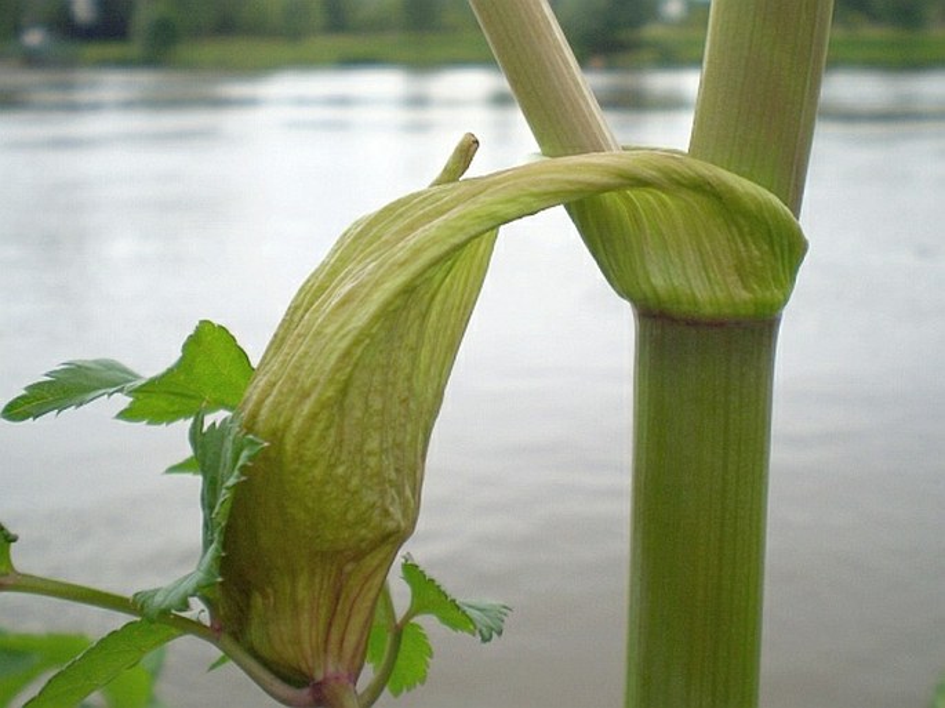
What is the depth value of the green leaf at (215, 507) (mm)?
245 mm

